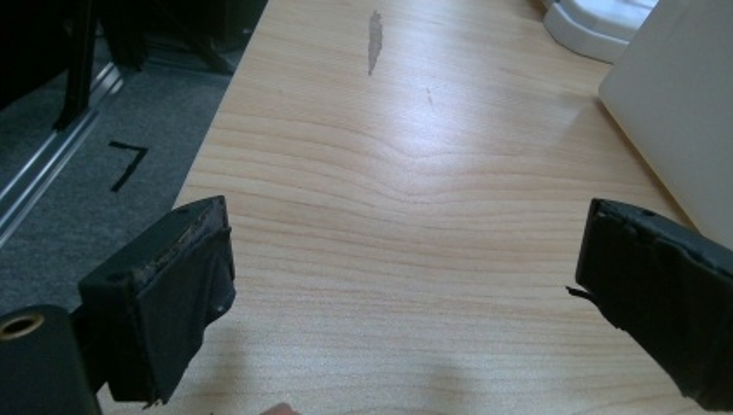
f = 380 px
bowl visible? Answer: No
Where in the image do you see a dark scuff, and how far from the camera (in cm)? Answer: <374, 40>, 23.8 centimetres
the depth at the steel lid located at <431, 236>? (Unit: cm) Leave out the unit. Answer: Not in the image
